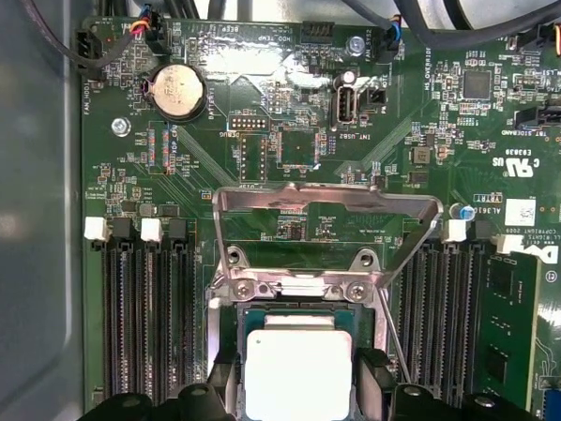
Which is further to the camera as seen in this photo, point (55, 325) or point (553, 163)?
point (553, 163)

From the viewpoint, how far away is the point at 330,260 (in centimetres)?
15.7

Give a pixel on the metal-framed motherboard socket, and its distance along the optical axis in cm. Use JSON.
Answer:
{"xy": [295, 288], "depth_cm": 15.3}

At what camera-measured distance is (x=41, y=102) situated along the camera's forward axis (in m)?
0.13

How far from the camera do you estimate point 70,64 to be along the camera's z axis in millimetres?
144

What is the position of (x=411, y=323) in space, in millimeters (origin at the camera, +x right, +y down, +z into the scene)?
(56, 48, 158)

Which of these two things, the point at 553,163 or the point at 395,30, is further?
the point at 553,163

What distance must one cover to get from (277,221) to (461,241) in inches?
2.97

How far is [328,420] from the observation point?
0.15 m

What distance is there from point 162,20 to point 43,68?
0.150ft

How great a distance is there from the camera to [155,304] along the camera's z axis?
0.15 meters

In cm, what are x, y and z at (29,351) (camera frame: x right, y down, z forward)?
(-8.5, 4.8, 12.2)

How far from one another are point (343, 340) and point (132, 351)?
0.288 ft

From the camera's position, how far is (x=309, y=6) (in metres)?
0.17

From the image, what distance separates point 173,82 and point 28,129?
0.05 metres

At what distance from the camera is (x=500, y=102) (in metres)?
0.16

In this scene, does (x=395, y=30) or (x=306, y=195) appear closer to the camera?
(x=395, y=30)

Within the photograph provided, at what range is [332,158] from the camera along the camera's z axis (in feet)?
0.51
